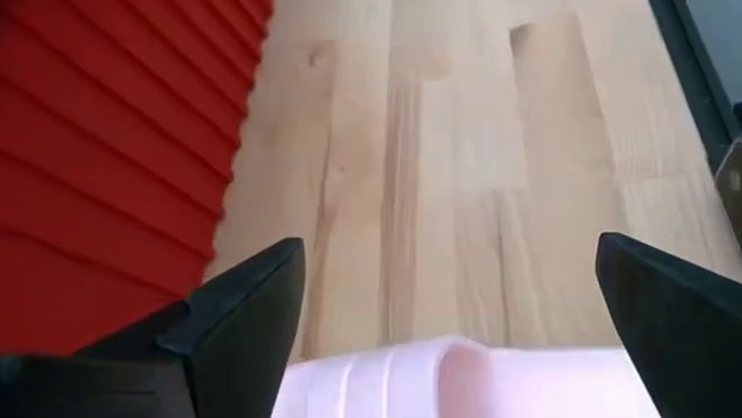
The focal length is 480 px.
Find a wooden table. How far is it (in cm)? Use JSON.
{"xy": [477, 118], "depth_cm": 31.1}
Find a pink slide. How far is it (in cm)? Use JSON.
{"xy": [469, 386], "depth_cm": 20.5}
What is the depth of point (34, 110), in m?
0.232
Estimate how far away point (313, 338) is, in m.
0.272
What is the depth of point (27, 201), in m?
0.224
